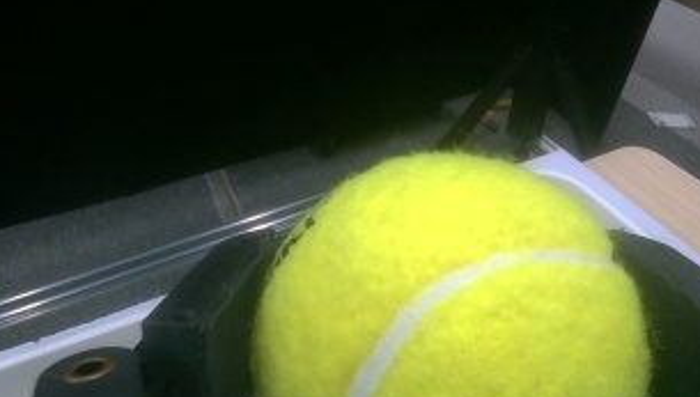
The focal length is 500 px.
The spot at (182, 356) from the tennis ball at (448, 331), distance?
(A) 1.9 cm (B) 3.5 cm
(B) 3.5 cm
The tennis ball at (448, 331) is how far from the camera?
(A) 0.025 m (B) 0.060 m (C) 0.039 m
(B) 0.060 m
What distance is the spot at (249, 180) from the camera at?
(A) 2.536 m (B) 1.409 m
(B) 1.409 m
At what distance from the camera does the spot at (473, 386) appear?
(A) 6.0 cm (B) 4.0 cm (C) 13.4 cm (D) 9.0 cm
(A) 6.0 cm
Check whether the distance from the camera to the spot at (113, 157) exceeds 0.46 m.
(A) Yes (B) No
(A) Yes
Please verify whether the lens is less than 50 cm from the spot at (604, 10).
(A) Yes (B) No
(B) No
